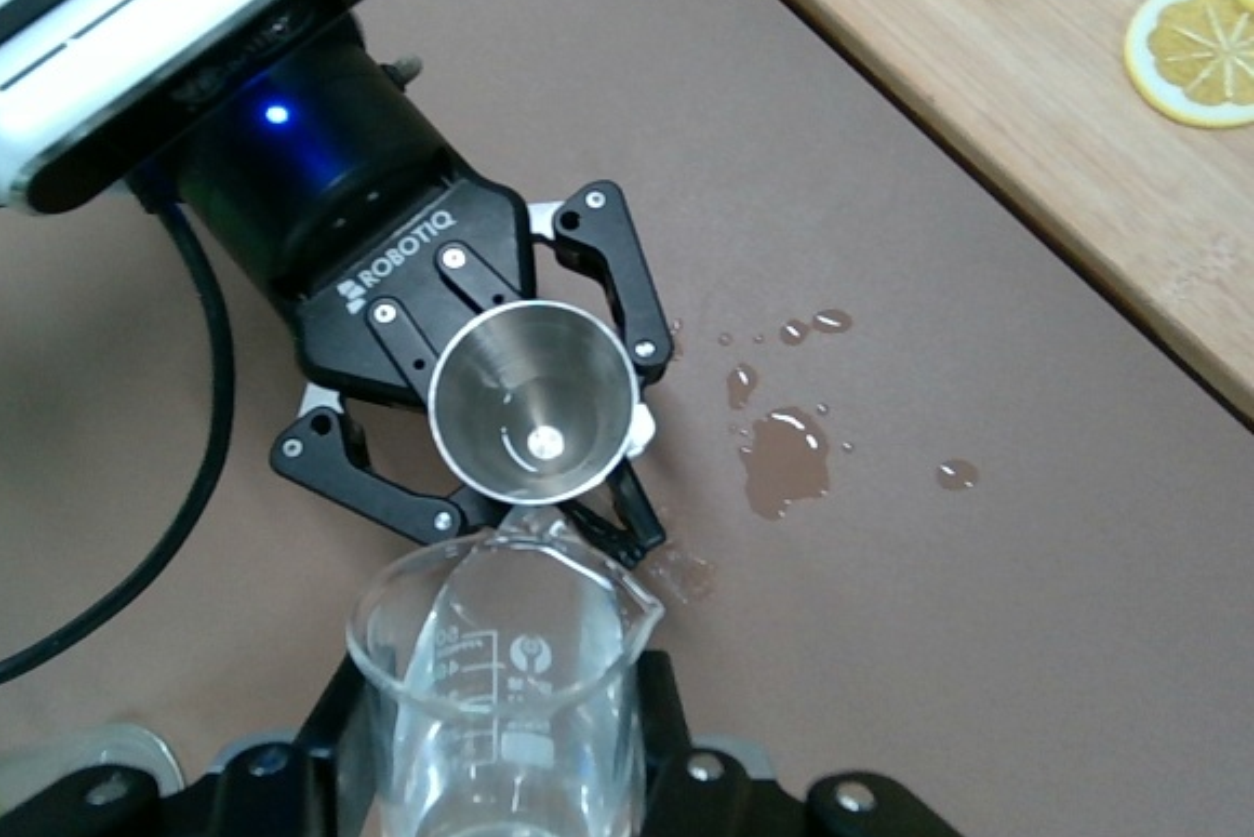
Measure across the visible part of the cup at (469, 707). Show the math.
True size ~ 4.5 cm
Edge pixels: (370, 707), (636, 707)
Size in the image = 636 - 370 = 266 px
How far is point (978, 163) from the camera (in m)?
0.318
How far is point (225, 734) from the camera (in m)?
0.351
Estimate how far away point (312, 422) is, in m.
0.226
